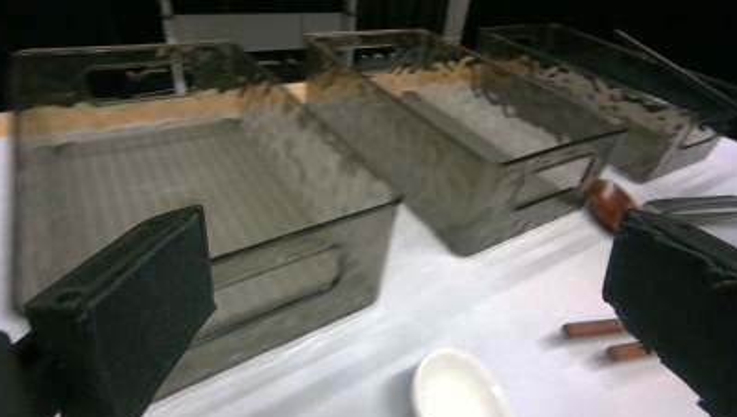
range offset pixel 381,59 behind pixel 279,358 (cm):
25.6
nearest pick (pixel 26,109, the metal utensil @ 704,205):
pixel 26,109
camera depth of pixel 72,32 (cm):
137.2
pixel 573,379 distance from lens (cm):
21.4
pixel 21,299 depth value (cm):
12.7
